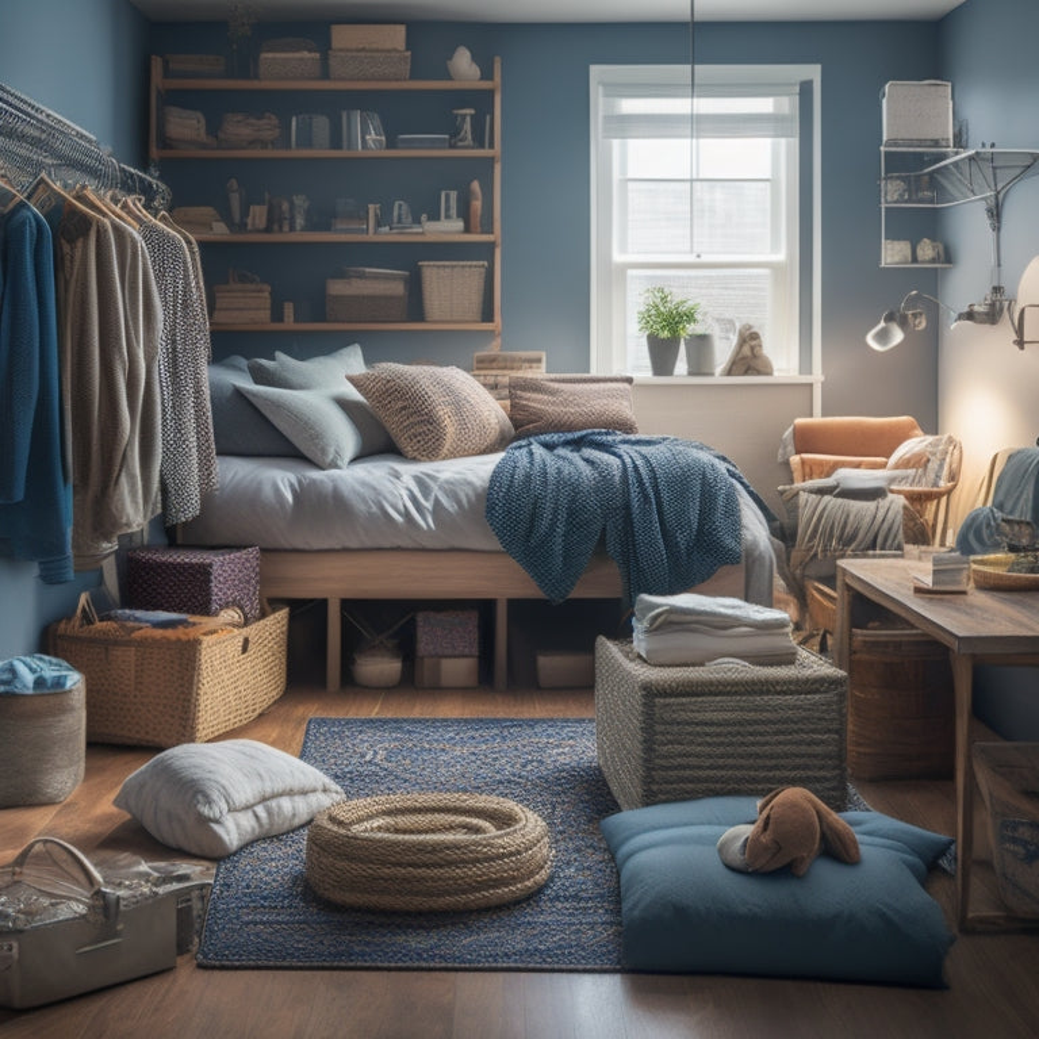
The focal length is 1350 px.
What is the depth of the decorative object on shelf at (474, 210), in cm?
617.2
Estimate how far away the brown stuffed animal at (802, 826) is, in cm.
227.7
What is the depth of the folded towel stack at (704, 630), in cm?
291.8
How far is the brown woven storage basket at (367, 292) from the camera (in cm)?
622.7
